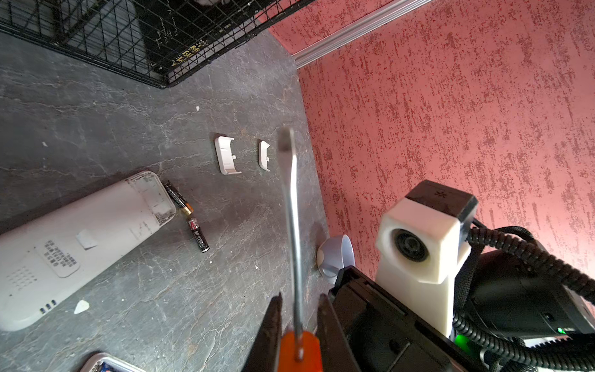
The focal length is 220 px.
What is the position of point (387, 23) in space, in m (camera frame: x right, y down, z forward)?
(0.278, -0.466, 0.660)

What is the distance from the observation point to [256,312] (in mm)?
340

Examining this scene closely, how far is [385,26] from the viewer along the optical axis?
66.3cm

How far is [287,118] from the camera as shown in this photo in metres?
0.58

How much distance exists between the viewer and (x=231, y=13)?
0.677 ft

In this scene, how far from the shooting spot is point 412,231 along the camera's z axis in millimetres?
107

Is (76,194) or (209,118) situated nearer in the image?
(76,194)

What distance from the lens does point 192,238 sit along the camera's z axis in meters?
0.27

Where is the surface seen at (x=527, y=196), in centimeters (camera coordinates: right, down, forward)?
(58.6, 2.5, 54.7)

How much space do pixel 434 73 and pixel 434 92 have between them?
0.05m

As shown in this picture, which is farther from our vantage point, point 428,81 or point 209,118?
point 428,81

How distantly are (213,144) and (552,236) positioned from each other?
80.4 centimetres

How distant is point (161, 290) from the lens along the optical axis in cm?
22.4

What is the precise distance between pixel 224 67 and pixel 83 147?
26.3 centimetres

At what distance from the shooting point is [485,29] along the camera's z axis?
56.4 cm

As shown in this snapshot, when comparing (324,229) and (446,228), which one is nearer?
(446,228)

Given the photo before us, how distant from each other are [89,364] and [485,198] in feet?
2.60
